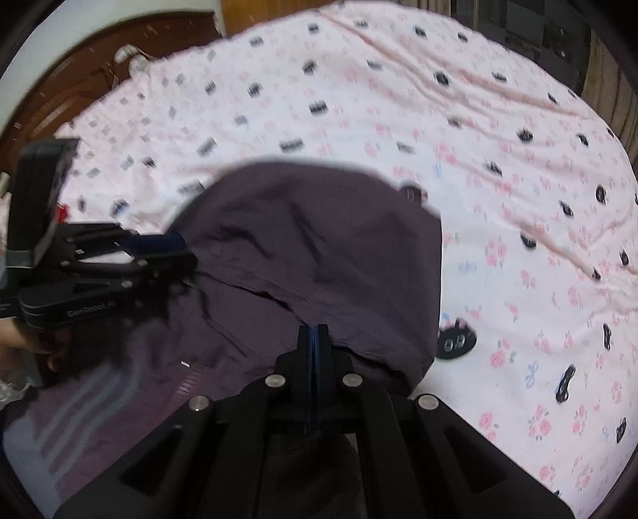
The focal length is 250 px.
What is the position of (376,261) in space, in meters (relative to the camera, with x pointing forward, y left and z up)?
(0.135, -0.036, 0.004)

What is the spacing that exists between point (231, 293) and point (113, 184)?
1.205 feet

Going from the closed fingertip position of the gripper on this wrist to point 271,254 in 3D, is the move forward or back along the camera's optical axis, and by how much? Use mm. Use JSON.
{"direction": "forward", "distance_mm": 30}

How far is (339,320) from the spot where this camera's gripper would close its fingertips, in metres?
0.017

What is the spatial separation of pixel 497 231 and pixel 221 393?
0.833ft

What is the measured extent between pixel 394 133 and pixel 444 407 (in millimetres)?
305

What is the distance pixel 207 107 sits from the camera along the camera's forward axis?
42.9 cm

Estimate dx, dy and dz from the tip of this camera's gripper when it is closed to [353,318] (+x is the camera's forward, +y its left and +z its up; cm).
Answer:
(0.2, -2.2, 1.0)

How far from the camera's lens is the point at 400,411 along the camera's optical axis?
0.215ft

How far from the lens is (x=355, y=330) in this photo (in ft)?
0.414

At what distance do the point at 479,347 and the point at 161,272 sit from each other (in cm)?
21.9

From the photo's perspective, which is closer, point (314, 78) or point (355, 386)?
point (355, 386)

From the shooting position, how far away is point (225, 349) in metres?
0.140

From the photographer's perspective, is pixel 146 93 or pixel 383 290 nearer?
pixel 383 290

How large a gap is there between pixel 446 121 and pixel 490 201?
0.679 feet

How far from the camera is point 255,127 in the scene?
340mm

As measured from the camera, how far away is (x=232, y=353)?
0.139m

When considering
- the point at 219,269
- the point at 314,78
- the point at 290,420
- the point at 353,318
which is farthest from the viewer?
the point at 314,78

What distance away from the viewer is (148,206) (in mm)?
238

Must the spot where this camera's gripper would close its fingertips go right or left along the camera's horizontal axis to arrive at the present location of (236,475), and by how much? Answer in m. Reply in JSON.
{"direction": "left", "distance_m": 0.018}

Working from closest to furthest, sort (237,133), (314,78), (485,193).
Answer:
(485,193) < (237,133) < (314,78)

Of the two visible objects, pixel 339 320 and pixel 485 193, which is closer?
pixel 339 320

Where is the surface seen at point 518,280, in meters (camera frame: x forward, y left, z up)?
(0.158, -0.180, -0.010)

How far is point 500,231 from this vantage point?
179 millimetres

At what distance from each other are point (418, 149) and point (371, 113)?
15.0 centimetres

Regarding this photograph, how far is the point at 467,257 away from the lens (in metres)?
0.171

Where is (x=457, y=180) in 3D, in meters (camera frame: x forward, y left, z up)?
(0.216, -0.154, 0.094)
